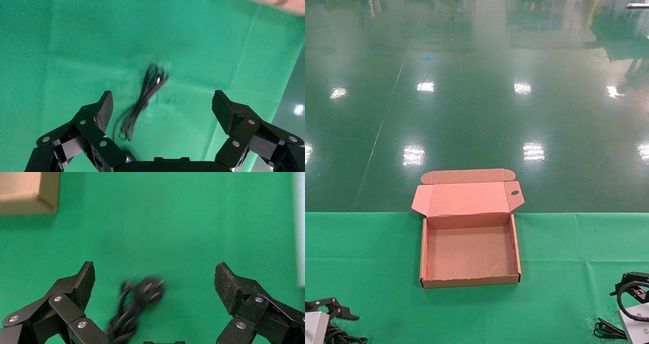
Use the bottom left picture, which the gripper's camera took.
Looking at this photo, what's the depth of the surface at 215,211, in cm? 28.8 cm or so.
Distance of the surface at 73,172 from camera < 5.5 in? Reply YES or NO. NO.
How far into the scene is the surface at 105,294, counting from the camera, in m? Estimated at 0.282 m.
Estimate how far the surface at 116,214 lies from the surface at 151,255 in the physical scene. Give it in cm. Somewhere around 8.7 cm.
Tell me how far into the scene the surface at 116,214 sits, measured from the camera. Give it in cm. I'd estimate 29.8 cm.
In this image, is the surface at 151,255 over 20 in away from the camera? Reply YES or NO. NO.
